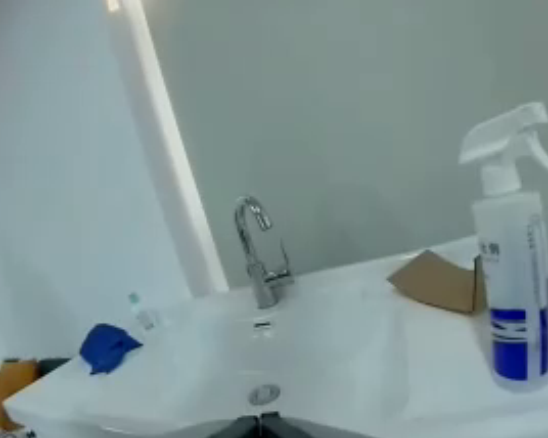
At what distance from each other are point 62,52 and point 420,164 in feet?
4.018

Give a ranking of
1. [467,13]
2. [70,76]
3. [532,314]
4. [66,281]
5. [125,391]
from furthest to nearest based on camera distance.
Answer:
[66,281], [70,76], [467,13], [125,391], [532,314]

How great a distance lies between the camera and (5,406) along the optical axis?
46.5 cm

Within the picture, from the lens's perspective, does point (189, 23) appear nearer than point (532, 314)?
No

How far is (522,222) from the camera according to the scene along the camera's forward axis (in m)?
0.210

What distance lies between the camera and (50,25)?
0.922 m

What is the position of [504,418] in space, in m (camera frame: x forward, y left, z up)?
(0.183, -0.188, -0.153)

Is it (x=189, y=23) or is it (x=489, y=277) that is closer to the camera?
(x=489, y=277)

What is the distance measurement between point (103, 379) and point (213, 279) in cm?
47.6

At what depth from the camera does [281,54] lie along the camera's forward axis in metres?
0.853

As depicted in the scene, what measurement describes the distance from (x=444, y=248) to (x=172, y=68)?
974mm

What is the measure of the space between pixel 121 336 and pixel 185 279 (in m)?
0.240

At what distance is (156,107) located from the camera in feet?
3.136

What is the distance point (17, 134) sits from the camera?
105.1 cm

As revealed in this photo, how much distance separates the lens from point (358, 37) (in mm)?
779

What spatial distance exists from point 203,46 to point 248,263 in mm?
719

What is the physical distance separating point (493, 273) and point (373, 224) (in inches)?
23.95

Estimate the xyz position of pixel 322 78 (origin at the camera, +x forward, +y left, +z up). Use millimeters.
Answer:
(826, -133, 390)

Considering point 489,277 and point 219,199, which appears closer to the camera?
point 489,277

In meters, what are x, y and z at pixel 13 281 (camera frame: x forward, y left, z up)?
(1.229, 1.309, -0.277)

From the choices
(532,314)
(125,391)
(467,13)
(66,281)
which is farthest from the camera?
(66,281)

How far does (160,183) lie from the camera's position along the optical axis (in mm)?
879

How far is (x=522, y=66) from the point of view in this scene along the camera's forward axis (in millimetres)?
657
